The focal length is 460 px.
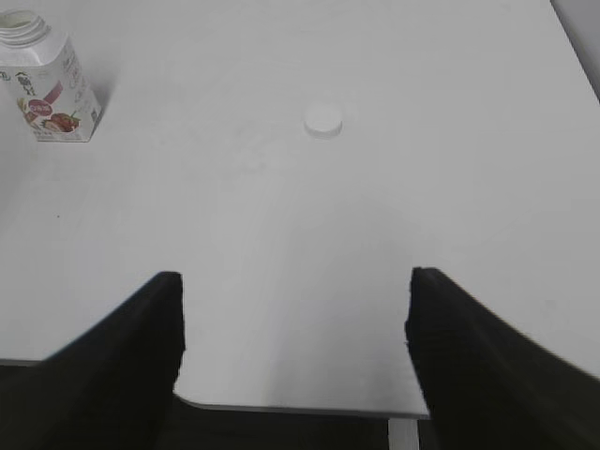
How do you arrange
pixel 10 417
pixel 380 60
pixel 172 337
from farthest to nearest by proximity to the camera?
pixel 380 60
pixel 172 337
pixel 10 417

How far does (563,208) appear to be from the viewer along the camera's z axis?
42.5 centimetres

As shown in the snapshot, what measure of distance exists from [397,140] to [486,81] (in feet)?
0.470

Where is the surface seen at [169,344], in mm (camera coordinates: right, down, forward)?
(-31, 32, 108)

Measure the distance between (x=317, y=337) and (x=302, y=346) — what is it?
0.044 ft

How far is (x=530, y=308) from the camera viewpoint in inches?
14.52

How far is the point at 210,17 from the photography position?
0.584 meters

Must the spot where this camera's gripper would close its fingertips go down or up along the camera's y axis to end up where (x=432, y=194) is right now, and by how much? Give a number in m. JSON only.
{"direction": "up", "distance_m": 0.038}

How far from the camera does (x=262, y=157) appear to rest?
45.5 centimetres

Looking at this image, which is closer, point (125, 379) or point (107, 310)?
point (125, 379)

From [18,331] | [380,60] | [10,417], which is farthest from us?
[380,60]

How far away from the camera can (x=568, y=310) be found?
0.368m

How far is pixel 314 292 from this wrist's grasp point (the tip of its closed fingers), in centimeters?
25.6

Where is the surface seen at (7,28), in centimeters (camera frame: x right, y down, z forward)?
(-25.1, -15.2, 39.3)

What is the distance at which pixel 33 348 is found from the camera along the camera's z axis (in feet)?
1.124

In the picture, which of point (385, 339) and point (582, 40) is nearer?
point (385, 339)

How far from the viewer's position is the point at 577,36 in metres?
0.566

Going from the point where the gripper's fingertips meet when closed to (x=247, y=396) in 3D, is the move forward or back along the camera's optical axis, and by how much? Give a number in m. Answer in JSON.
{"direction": "forward", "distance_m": 0.206}

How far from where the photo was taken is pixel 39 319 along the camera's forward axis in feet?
1.167

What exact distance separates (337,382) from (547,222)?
0.239m

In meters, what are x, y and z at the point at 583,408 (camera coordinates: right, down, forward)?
(0.039, 0.028, 0.063)

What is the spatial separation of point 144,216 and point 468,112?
1.140ft

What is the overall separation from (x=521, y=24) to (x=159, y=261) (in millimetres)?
526

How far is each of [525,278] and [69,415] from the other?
38.7 centimetres

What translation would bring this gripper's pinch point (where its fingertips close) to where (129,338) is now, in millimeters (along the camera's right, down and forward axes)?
(-31, -1, -34)

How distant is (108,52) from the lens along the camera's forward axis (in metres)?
0.538

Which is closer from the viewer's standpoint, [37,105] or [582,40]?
[37,105]
